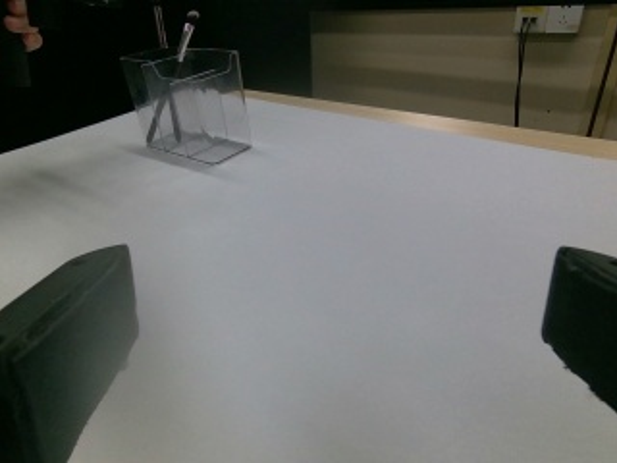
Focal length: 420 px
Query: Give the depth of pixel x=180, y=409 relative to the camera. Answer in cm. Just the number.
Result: 19.2
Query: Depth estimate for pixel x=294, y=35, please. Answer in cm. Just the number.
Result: 137.9
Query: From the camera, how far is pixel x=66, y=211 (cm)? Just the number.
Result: 37.0
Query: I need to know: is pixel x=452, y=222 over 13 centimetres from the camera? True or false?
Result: True
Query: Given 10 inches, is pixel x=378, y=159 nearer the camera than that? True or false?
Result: False
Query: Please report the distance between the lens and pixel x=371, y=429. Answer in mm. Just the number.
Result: 177
